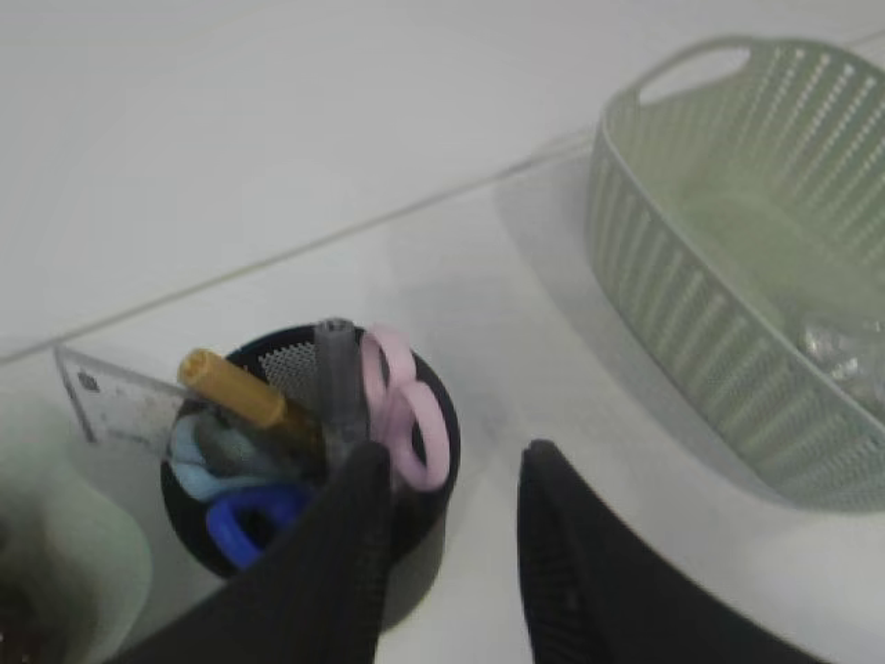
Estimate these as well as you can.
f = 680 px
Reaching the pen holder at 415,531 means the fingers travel 1.0 cm to the left, 4.9 cm down and 4.9 cm forward.
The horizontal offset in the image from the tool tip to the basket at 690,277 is 9.1 cm to the right.
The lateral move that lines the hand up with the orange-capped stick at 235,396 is 6.2 cm to the left.
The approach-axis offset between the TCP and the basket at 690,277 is 14.7 cm.
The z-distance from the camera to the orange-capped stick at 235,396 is 19.4 cm.
